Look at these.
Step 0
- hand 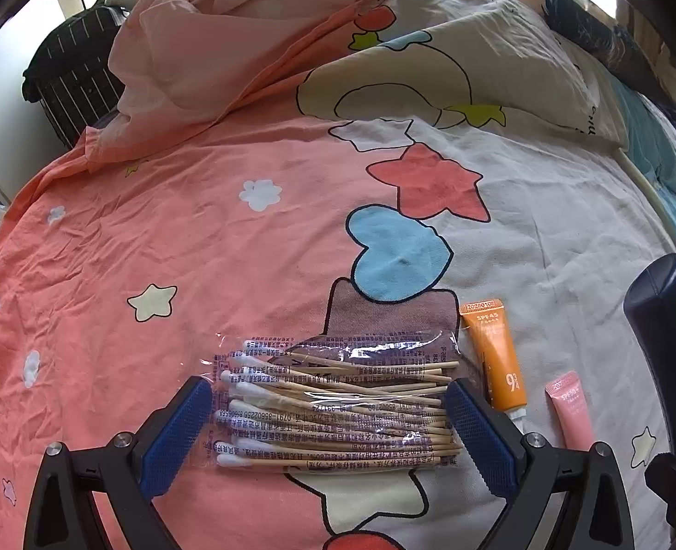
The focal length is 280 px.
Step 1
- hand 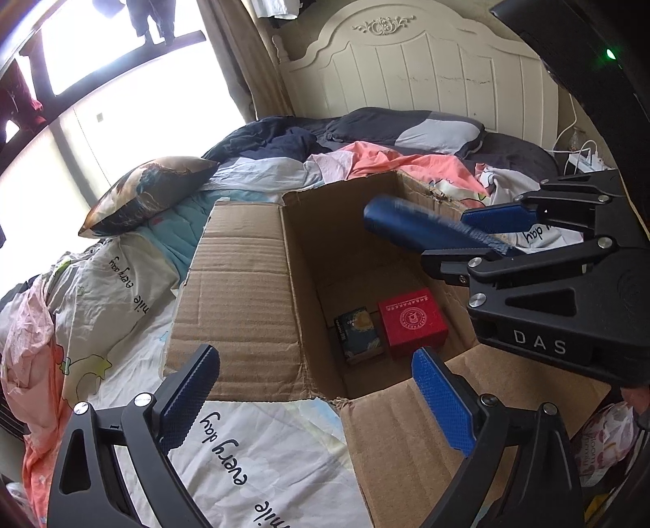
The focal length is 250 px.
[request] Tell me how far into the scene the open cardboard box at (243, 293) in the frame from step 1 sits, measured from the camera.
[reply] 164 mm
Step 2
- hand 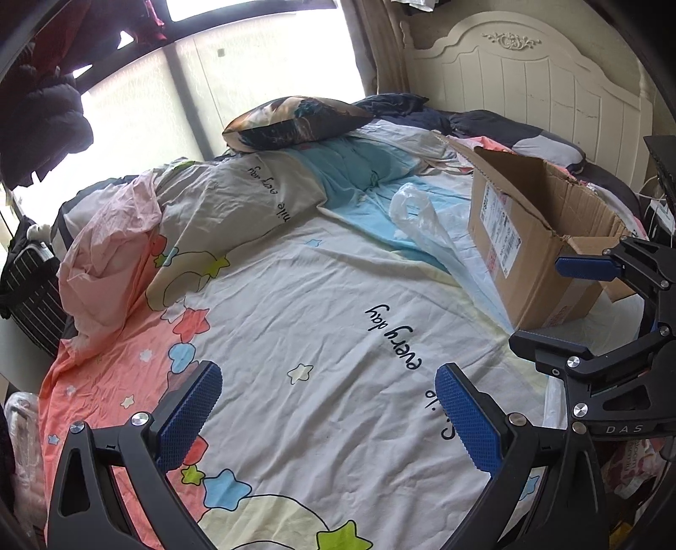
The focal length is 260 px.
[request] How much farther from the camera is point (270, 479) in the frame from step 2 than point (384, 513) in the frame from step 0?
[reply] 145 mm
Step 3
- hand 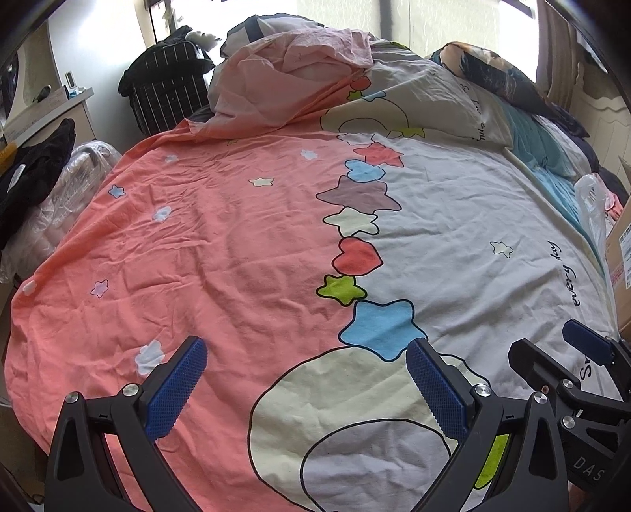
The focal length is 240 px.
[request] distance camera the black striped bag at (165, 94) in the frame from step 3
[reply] 579 mm
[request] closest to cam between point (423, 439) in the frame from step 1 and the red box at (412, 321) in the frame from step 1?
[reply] point (423, 439) in the frame from step 1
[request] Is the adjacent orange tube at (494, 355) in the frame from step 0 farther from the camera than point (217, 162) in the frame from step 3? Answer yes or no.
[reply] no
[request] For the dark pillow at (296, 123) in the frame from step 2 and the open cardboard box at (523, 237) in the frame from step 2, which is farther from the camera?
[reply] the dark pillow
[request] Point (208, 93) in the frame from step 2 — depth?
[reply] 919 mm
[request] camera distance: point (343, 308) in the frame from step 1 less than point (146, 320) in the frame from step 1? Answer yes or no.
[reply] yes
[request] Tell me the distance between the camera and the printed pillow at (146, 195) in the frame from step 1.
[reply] 476 mm
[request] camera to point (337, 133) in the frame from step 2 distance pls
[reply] 620 mm
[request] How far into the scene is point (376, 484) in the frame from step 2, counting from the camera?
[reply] 202 mm
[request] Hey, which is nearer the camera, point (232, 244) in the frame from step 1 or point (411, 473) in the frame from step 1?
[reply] point (411, 473) in the frame from step 1
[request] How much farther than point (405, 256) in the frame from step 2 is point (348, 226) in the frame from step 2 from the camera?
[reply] 103 mm
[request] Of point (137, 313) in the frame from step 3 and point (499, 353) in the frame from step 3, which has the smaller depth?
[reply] point (499, 353) in the frame from step 3
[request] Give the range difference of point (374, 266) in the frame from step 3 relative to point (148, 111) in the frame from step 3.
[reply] -390 mm
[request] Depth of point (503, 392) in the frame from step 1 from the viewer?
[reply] 86 mm
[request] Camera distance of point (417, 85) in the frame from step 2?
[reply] 1197 mm
